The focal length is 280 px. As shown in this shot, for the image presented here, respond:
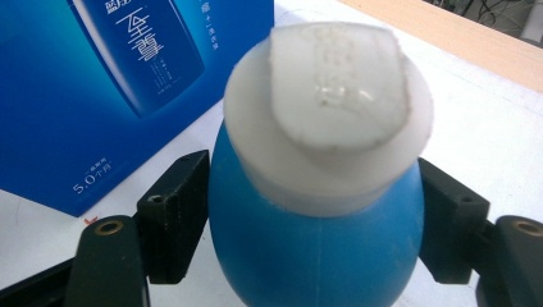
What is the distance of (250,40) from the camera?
0.254m

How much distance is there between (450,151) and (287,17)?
9.08 inches

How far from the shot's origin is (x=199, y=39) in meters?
0.208

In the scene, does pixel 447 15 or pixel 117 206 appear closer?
pixel 117 206

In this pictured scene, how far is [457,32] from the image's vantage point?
325 millimetres

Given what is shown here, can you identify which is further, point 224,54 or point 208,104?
point 208,104

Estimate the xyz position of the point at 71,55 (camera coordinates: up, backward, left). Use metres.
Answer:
(0.053, -0.151, 0.109)

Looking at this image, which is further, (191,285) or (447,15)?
(447,15)

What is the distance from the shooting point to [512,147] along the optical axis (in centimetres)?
23.9

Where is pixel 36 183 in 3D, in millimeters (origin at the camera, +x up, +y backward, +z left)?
(-20, -183, 156)

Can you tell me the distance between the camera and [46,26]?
0.442ft

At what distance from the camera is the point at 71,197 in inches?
8.34

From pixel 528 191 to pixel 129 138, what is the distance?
1.050 feet

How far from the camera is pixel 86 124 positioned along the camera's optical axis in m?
0.184

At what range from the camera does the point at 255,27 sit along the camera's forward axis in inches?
9.79

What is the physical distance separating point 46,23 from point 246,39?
0.150 metres

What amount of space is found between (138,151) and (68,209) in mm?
68

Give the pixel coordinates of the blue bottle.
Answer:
(307,256)
